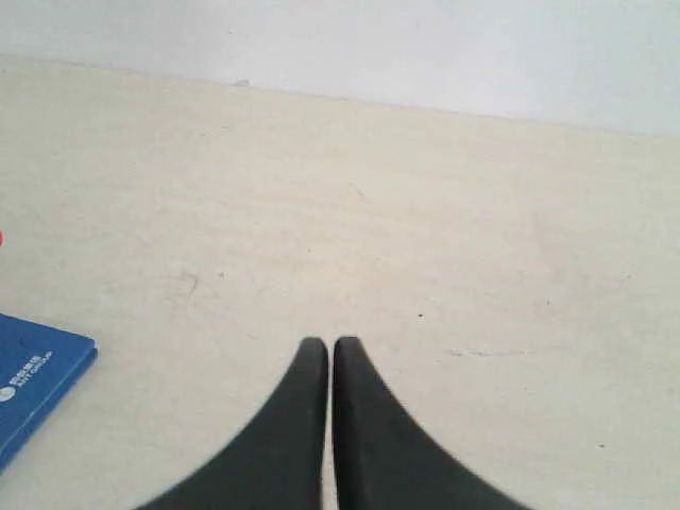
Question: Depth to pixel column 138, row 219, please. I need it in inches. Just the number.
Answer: 17

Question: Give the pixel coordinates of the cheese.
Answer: Can't see any cheese.

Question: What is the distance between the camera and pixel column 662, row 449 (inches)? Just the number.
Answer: 12

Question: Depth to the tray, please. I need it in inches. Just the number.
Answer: No tray in this image.

